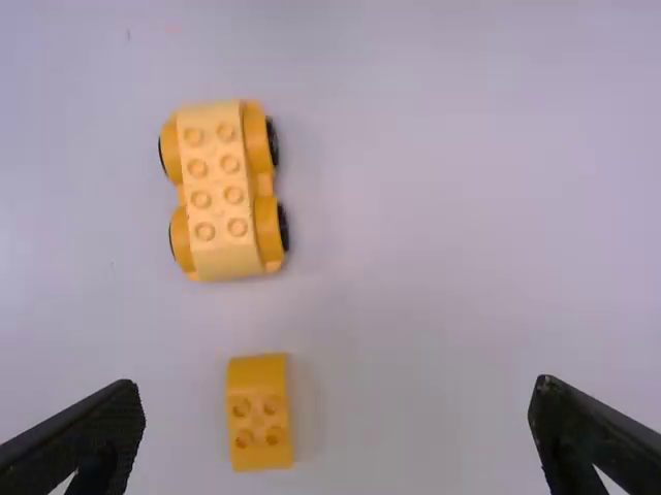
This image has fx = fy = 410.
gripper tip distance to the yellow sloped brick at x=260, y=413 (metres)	0.13
